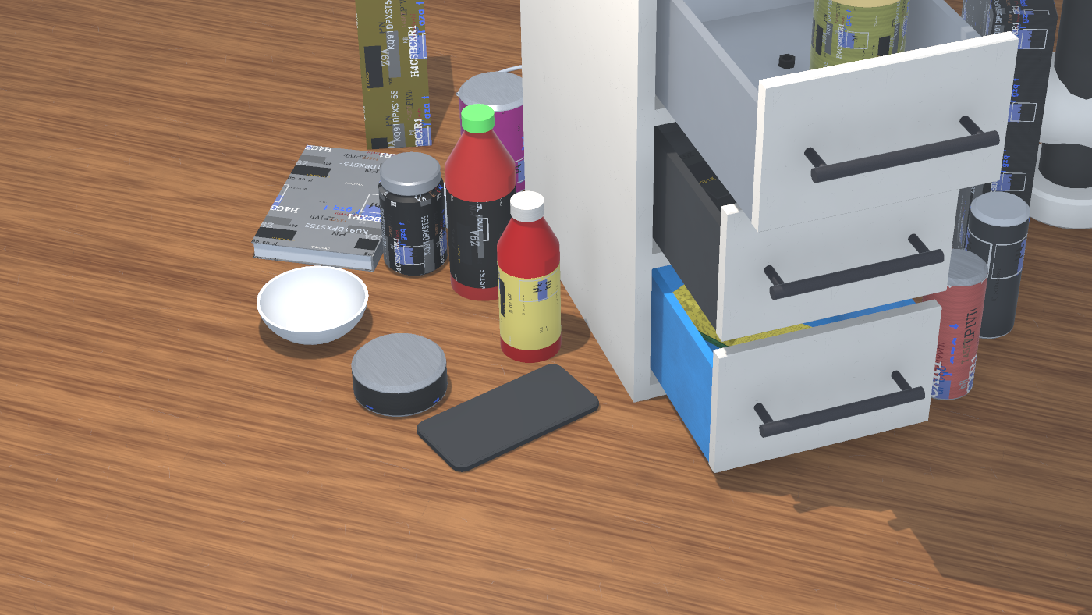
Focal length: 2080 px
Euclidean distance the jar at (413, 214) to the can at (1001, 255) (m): 0.55
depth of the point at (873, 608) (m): 1.65
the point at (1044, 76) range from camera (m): 1.84
